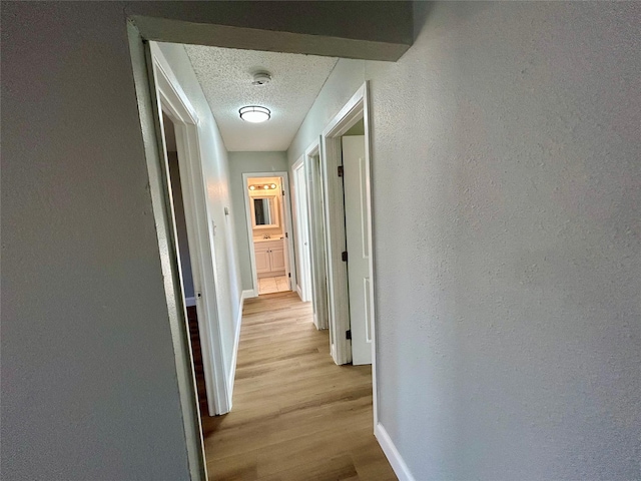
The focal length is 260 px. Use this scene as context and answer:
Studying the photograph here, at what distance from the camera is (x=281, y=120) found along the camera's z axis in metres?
2.64

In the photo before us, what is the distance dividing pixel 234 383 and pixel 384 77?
2364mm

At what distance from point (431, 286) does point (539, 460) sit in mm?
517

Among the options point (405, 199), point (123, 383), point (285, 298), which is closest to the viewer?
point (123, 383)

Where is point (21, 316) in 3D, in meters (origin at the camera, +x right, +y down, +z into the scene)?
(-0.83, 0.21, 0.71)

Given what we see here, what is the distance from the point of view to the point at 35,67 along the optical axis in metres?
0.65

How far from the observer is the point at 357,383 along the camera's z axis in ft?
6.82

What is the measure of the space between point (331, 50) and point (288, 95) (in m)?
1.27

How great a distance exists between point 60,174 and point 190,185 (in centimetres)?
89

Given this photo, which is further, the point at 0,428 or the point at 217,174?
the point at 217,174

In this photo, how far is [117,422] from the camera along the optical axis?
0.81 metres

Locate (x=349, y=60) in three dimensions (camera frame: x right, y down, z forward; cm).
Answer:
(16, -103, 148)

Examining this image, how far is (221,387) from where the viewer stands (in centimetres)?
178

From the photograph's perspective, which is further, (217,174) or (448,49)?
(217,174)

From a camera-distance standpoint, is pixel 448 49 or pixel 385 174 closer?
pixel 448 49

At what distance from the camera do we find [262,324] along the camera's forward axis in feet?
10.5

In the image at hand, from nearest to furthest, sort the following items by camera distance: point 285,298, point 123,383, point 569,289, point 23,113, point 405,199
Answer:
point 569,289 → point 23,113 → point 123,383 → point 405,199 → point 285,298

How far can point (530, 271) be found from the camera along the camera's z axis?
2.02 feet

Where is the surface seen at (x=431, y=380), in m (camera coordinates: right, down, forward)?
(0.45, 0.56, 1.04)

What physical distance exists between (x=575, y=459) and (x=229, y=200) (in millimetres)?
3565

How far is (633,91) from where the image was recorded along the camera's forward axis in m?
0.42

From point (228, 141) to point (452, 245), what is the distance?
3243 millimetres

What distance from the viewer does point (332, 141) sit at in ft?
6.57
